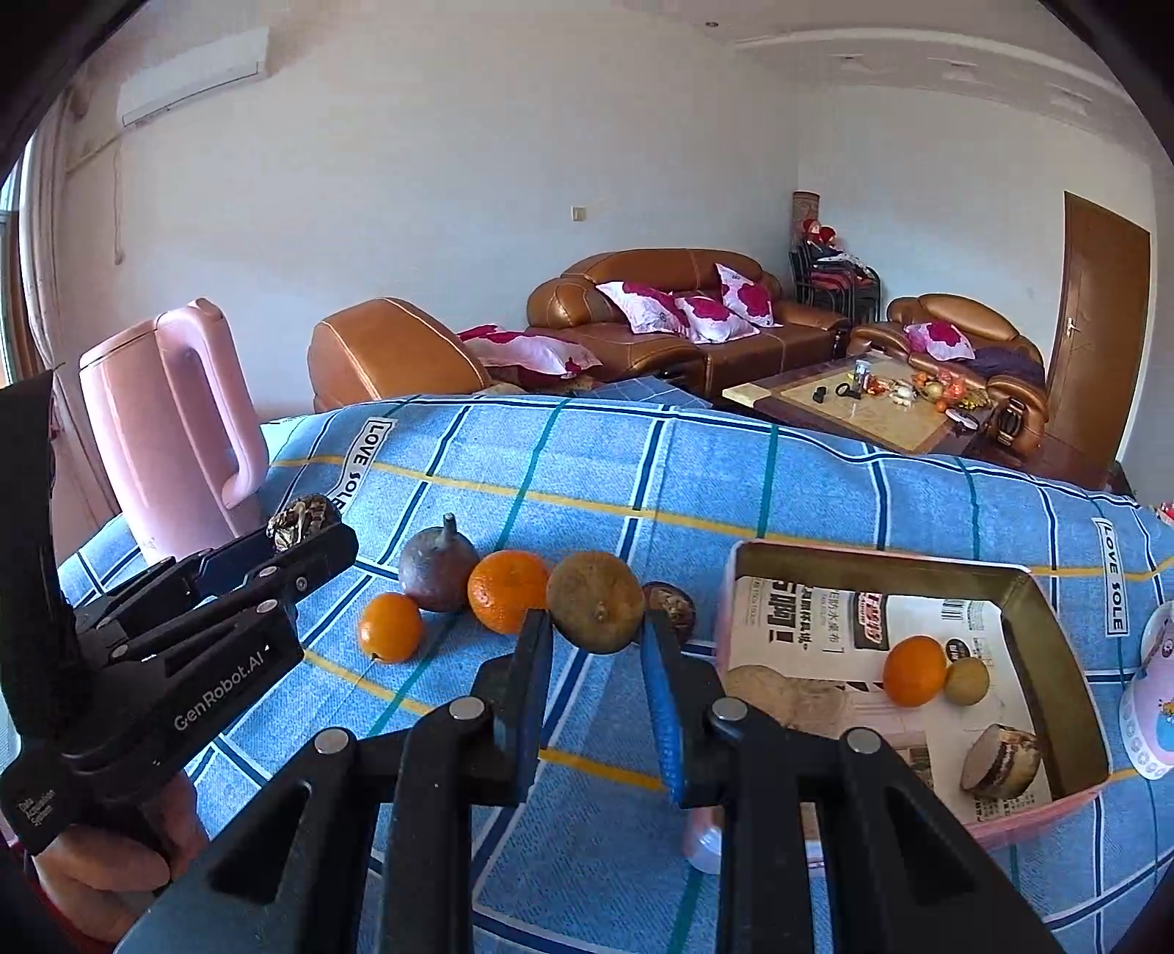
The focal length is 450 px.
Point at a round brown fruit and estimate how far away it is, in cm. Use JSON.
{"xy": [593, 591], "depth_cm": 11.8}
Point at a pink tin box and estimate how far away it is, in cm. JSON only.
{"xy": [805, 568], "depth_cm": 22.1}
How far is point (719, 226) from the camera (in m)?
2.870
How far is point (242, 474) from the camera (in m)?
0.271
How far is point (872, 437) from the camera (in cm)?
113.5
